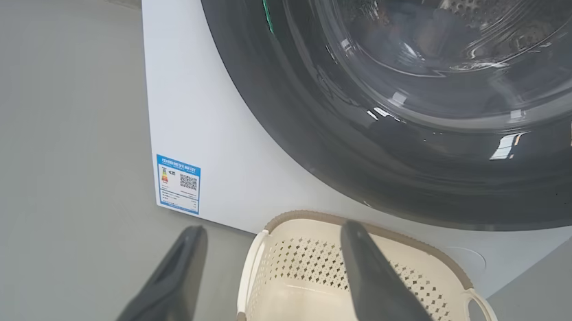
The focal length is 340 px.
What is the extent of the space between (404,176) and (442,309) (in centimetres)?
18.6

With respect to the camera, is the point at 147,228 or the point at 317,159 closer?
the point at 317,159

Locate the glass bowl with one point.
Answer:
(428, 71)

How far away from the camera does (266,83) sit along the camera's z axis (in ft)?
1.04

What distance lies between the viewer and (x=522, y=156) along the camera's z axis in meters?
0.32

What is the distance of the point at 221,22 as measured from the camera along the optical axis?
286 mm

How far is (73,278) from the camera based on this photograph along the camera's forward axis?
1.370ft

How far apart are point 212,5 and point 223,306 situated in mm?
356

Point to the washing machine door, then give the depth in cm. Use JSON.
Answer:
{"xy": [463, 174], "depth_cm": 33.9}

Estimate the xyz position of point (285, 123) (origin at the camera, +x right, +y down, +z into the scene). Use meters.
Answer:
(0.000, -0.037, 0.341)

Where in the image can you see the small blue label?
[179,184]

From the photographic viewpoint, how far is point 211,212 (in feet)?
1.65

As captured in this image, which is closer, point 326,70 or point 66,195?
point 326,70

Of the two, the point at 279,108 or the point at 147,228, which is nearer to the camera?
the point at 279,108

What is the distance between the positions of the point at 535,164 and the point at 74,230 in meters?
0.57

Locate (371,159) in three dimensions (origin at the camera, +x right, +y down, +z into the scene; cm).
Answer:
(8.9, -0.1, 35.0)

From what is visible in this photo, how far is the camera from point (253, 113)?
342mm

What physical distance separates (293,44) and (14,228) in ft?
1.49

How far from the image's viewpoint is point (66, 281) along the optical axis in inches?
16.20

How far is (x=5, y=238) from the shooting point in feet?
1.42
